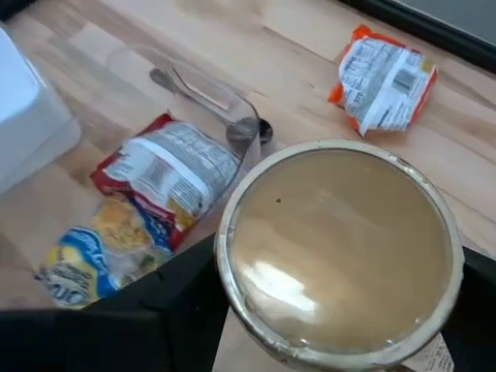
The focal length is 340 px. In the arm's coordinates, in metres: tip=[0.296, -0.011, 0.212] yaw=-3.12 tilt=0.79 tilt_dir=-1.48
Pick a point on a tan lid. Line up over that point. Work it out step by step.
Tan lid: pixel (340, 252)
Spot straight below the gripper: (330, 244)
Gap right in the image ≈ 0.002 m
Gap up in the image ≈ -0.008 m
Image right, in the arm's axes = (cos(yaw), sin(yaw)) = (cos(-3.12), sin(-3.12)) = (-1.000, -0.022)
Image up, in the arm's axes = (-sin(yaw), cos(yaw)) = (0.022, -1.000)
Move = gap right · image right + gap up · image up = 0.002 · (-1.000, -0.022) + (-0.008) · (0.022, -1.000) = (-0.002, 0.008) m
New position = tip + move = (0.296, -0.011) + (-0.002, 0.008) = (0.294, -0.003) m
Distance to move = √((-0.002)² + 0.008²) = 0.008 m
Lined up before moving (within 0.02 m)? 0.008 < 0.02, so yes
